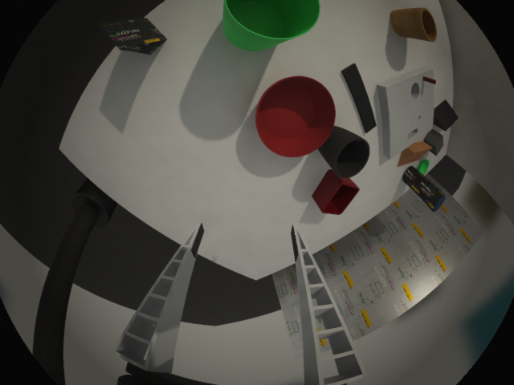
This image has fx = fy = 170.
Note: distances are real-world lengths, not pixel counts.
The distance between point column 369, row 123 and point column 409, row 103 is 11 cm.
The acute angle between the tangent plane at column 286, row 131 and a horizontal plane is 0 degrees.
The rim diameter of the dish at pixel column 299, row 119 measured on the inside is 10 cm.
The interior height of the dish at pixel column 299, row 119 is 3 cm.
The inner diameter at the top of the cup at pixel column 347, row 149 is 6 cm.
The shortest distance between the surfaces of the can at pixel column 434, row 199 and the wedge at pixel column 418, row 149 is 1 cm.
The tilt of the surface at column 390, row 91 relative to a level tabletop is 2 degrees.
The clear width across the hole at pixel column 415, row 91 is 3 cm.
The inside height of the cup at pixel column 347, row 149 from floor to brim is 6 cm.
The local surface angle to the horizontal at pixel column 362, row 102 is 0 degrees.
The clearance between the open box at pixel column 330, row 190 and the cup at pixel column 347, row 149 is 3 cm.
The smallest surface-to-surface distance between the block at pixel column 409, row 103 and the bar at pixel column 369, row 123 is 2 cm.
